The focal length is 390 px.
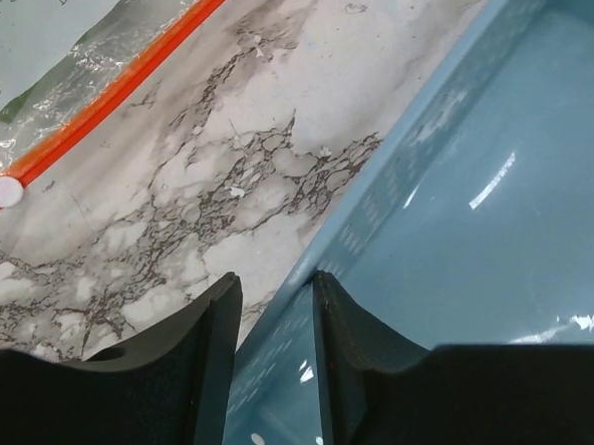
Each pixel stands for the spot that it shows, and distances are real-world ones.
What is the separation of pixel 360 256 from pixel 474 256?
2.27 inches

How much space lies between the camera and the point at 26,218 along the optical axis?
0.828 ft

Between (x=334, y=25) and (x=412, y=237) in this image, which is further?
(x=334, y=25)

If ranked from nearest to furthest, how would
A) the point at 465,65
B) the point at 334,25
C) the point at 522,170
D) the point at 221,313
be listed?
the point at 221,313 < the point at 465,65 < the point at 522,170 < the point at 334,25

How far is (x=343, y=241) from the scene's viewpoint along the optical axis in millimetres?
152

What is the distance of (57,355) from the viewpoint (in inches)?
9.26

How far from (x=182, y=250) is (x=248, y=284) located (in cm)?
4.5

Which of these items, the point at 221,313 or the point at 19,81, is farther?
the point at 19,81

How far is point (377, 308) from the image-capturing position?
0.677ft

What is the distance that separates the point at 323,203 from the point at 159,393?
6.56 inches

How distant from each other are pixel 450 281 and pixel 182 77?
0.650ft

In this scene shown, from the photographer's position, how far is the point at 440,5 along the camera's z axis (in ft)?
0.733

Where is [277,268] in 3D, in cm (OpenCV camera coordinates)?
(-1.1, 2.6, 21.9)

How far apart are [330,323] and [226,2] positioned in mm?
227

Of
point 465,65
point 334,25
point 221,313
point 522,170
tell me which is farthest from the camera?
point 334,25

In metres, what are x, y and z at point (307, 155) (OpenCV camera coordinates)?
(0.006, -0.038, 0.225)

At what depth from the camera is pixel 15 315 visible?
0.244 metres

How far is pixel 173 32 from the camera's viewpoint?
208mm

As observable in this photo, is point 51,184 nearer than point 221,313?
No

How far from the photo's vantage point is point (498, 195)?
0.201 metres

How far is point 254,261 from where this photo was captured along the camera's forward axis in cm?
22.2

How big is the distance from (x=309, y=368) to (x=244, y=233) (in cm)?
8.2

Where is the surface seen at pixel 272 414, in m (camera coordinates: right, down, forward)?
(-0.013, 0.102, 0.205)
